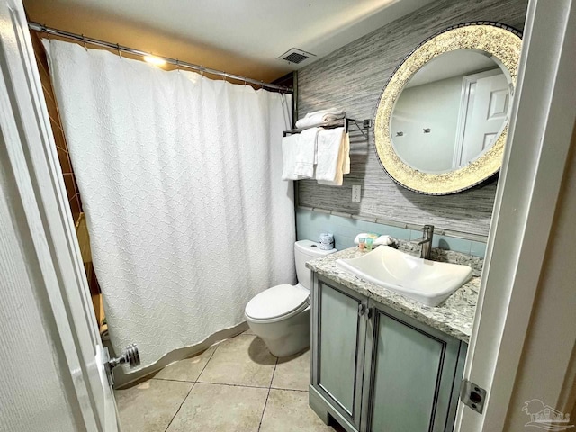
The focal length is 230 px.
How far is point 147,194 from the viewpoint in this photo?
1.47 metres

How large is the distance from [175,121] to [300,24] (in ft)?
3.16

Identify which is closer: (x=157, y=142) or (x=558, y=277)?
(x=558, y=277)

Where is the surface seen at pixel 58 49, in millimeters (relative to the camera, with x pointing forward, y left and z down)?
(1155, 1142, -832)

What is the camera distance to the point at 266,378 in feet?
5.25

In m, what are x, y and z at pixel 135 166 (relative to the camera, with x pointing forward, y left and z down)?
(1.42, 0.93, -0.31)

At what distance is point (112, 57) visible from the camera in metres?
1.30

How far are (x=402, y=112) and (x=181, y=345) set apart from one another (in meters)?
2.15

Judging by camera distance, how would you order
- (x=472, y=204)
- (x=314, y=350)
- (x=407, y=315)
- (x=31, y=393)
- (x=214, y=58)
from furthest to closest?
(x=214, y=58) > (x=314, y=350) > (x=472, y=204) > (x=407, y=315) > (x=31, y=393)

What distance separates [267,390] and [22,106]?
1.76 m

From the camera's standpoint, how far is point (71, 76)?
3.93 ft

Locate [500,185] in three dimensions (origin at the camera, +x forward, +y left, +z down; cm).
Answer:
(40, -37, -5)

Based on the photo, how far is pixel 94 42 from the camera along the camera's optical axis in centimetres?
126

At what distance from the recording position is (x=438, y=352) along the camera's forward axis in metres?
0.80

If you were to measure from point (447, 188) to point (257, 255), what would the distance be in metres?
1.46

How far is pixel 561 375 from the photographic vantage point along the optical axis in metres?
0.35

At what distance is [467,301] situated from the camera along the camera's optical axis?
2.87ft

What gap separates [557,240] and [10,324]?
26.4 inches

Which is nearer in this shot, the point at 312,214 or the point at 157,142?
the point at 157,142

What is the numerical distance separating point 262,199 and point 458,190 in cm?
136

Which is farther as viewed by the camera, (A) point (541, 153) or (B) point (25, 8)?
(B) point (25, 8)

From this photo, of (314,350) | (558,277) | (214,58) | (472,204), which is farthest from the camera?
(214,58)

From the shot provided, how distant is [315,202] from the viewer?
6.57 ft
